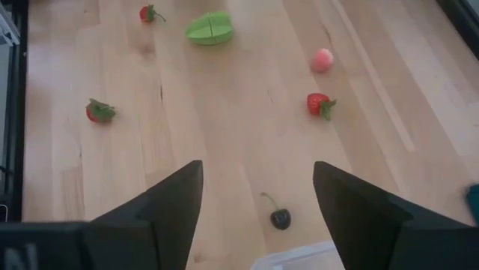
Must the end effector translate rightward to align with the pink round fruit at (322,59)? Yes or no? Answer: yes
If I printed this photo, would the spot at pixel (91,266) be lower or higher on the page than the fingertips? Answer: lower
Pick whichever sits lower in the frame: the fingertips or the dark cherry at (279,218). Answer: the dark cherry at (279,218)
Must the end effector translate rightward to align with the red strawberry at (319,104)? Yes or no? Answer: yes
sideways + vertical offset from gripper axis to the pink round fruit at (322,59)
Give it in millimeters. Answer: right by 114 / up by 32
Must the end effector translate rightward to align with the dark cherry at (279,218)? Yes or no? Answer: yes
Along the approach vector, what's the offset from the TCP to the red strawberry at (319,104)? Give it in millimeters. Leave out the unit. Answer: 236
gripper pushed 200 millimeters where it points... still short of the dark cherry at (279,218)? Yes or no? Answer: no
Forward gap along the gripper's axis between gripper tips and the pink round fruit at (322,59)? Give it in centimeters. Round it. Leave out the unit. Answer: 29
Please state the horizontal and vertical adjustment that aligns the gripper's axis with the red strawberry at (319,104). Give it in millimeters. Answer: right by 100 / down by 25
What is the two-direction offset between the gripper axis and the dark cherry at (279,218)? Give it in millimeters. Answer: right by 40 / down by 151
